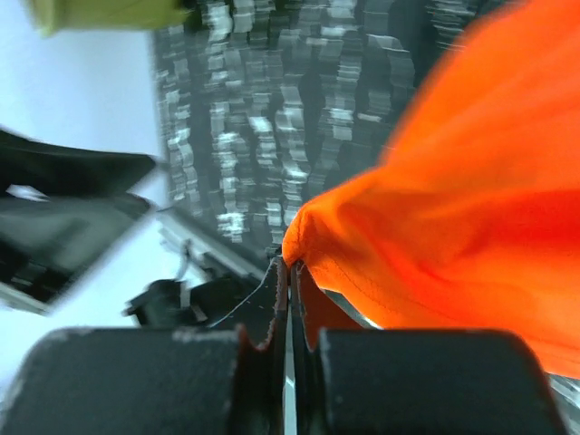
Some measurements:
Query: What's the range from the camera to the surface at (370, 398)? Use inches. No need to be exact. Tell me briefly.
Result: 1 in, roughly.
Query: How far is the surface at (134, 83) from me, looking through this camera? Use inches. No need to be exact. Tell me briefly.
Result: Roughly 25 in.
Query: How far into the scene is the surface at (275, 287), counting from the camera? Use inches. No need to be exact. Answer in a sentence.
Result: The camera is 4 in from the surface at (275, 287).
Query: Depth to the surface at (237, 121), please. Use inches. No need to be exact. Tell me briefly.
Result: Roughly 18 in from the viewpoint.
